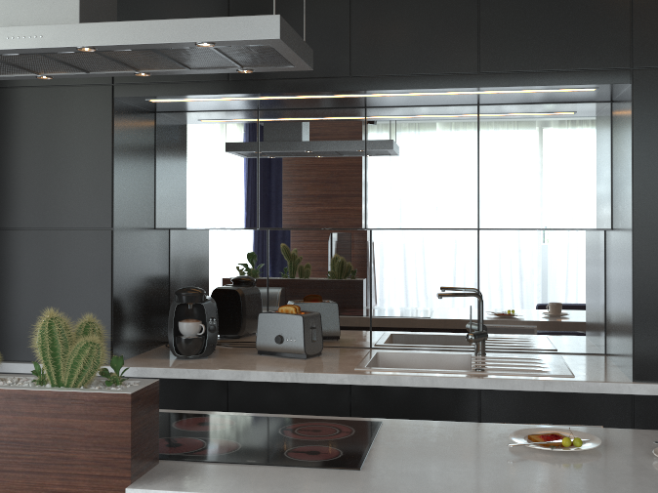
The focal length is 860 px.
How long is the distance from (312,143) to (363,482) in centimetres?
217

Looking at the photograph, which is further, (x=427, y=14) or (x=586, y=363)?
(x=586, y=363)

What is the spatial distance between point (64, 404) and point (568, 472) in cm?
118

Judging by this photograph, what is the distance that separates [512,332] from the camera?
396 centimetres

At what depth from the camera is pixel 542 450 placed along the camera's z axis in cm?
226

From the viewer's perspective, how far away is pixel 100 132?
3.56m

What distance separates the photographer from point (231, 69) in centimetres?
253

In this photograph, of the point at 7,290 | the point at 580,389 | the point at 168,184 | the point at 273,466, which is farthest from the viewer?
the point at 168,184

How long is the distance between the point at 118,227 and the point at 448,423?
68.2 inches

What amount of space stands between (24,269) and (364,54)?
1.68m

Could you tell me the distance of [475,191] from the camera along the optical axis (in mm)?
3776

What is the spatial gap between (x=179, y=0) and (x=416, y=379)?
1.79 m

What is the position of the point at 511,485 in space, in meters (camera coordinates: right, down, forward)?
(0.41, 0.53, 1.96)

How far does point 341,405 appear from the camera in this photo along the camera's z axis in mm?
3416

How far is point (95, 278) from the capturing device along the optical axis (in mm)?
3573

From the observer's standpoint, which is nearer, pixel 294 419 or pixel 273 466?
pixel 273 466

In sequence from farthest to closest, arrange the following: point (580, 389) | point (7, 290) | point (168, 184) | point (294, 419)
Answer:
point (168, 184)
point (7, 290)
point (580, 389)
point (294, 419)

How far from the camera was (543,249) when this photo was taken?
392cm

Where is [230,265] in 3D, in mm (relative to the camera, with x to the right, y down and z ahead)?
(-475, 89, 4171)

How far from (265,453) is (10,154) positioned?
2064 mm

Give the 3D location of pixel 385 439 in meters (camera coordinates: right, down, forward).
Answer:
(0.15, 0.52, 2.36)

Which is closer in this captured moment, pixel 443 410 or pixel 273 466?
pixel 273 466

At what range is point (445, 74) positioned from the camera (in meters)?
3.32
